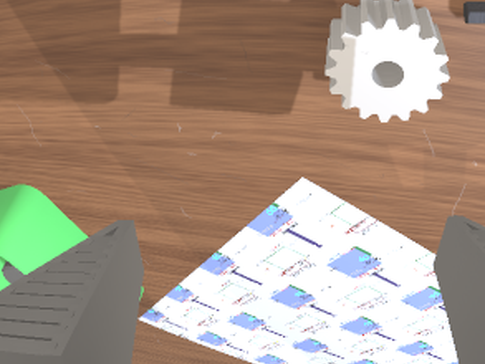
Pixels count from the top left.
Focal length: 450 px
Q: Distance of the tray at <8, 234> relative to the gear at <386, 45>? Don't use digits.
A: Eighteen centimetres.
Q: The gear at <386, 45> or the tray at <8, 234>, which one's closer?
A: The gear.
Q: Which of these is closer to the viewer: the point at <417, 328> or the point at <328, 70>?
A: The point at <328, 70>.
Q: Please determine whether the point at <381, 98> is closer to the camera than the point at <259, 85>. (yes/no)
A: Yes.
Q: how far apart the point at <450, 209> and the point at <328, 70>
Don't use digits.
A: Nine centimetres.
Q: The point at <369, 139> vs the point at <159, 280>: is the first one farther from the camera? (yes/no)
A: No.
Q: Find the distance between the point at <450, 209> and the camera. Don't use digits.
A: Seventeen centimetres.
